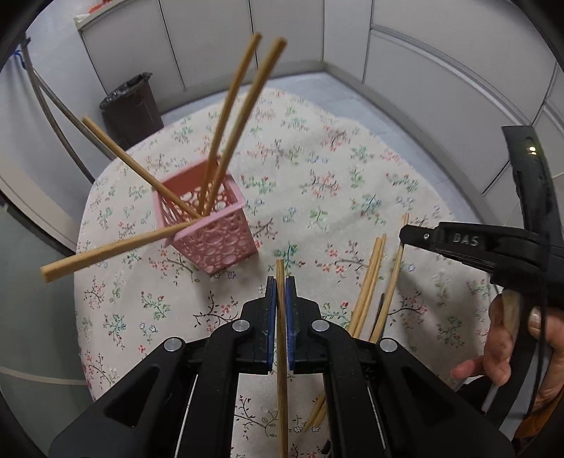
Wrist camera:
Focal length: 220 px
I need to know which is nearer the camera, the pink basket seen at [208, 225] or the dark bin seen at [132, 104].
Going with the pink basket.
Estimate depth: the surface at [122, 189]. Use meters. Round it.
Looks like 0.32 meters.
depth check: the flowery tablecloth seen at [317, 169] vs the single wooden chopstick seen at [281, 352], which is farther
That would be the flowery tablecloth.
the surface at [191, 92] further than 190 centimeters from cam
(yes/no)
no
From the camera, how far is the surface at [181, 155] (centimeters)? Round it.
Its depth is about 34 centimeters.
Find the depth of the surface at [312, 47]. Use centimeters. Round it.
It's about 90 centimeters away.
